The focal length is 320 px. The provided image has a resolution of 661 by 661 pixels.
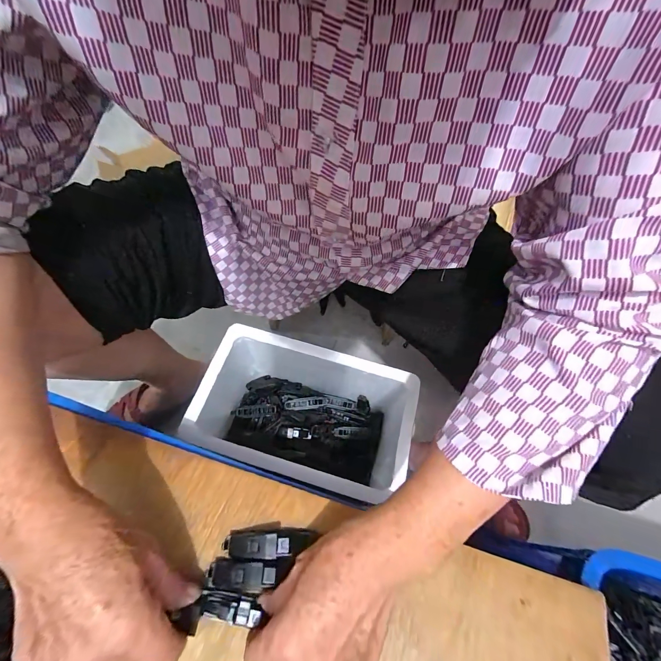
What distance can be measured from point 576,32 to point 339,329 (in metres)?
0.628

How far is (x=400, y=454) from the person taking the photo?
42.4 cm

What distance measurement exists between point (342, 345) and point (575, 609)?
1.776ft

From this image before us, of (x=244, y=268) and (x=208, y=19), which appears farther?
(x=244, y=268)

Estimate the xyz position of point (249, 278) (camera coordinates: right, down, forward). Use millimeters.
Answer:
(-105, -68, 416)

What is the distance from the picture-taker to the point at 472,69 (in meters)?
0.158

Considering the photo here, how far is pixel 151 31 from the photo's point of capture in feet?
0.529

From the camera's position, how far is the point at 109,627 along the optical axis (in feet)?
0.619

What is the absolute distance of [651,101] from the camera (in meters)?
0.135

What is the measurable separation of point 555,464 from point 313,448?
41.5cm

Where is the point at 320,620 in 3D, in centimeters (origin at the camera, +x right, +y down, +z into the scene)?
(-0.6, 18.0, 19.9)

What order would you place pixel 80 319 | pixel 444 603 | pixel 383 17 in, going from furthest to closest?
pixel 80 319 > pixel 444 603 > pixel 383 17

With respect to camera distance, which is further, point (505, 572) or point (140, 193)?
point (140, 193)

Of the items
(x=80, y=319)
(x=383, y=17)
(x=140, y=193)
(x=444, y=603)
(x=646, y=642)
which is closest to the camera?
(x=383, y=17)

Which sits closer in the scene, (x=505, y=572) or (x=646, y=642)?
(x=505, y=572)

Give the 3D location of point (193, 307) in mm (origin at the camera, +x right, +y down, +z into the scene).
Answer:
(-178, -29, 418)

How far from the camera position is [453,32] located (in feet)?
0.482

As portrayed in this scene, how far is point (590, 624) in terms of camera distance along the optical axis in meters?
0.262

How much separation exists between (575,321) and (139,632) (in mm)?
325

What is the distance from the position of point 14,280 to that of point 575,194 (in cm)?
35.6

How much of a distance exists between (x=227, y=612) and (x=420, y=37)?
0.381 meters

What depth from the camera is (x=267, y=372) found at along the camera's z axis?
0.600 metres

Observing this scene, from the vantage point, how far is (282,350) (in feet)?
1.734
